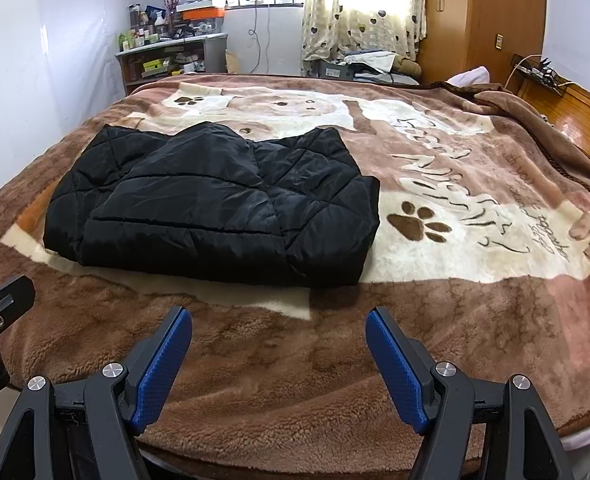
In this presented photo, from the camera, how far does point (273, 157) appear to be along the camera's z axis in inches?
16.59

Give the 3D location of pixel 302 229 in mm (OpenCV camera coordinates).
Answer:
(8, -13, 347)

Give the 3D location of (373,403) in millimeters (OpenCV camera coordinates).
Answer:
(84, 169, 256)

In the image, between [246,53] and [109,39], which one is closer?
[109,39]

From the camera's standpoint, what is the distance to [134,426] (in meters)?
0.058

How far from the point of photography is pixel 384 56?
5.457ft

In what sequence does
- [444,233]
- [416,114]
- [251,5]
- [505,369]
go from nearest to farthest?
[505,369], [444,233], [416,114], [251,5]

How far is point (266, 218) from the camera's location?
351mm

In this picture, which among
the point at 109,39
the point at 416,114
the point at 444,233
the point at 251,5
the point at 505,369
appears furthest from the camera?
the point at 251,5

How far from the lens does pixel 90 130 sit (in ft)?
2.226

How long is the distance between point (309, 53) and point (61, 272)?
6.900 feet

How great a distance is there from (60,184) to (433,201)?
715 millimetres

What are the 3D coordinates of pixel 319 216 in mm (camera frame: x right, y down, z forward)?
(30, -29, 353)

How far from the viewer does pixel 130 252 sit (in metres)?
0.335

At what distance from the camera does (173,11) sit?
1.548 m

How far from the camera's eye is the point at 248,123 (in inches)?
32.03

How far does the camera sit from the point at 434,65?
4.935 ft

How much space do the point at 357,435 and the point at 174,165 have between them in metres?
0.405

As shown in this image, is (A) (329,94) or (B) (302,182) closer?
(B) (302,182)

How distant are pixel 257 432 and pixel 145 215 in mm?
288

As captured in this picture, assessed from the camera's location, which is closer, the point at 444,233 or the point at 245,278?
the point at 245,278

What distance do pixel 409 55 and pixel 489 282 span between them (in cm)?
205.2

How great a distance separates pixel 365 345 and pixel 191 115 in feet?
2.906
